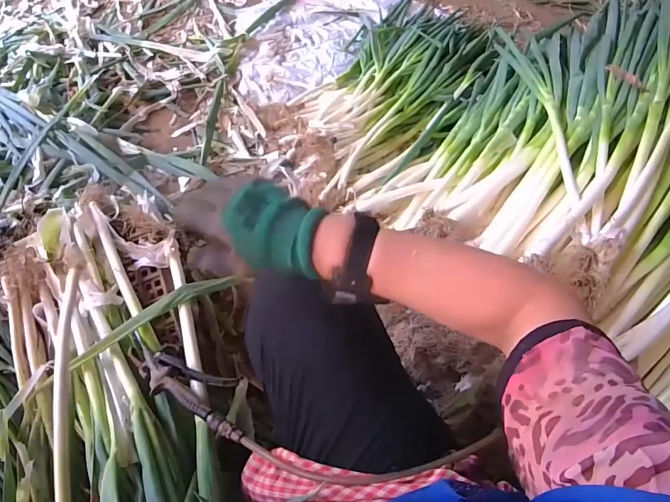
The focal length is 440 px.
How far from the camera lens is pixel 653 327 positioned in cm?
54.9

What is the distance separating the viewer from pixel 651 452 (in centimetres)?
14.8

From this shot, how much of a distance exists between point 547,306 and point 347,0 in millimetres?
1457

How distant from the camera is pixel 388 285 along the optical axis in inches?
14.87

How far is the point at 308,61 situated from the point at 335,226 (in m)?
1.03

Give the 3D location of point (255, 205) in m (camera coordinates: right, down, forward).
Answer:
(-0.074, -0.042, 0.399)

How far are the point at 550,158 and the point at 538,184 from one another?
0.07 meters

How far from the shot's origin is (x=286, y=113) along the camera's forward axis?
1129 millimetres

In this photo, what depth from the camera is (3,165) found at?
0.93 metres

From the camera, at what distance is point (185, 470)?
51.3 cm

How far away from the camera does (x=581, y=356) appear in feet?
0.83

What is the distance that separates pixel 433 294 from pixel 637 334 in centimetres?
43.9

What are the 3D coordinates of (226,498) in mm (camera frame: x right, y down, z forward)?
(-132, 324, 487)

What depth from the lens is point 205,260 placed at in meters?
0.43

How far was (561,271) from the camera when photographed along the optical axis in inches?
22.34

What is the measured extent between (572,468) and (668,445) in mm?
51

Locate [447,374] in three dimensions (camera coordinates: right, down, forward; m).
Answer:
(0.220, 0.247, 0.818)
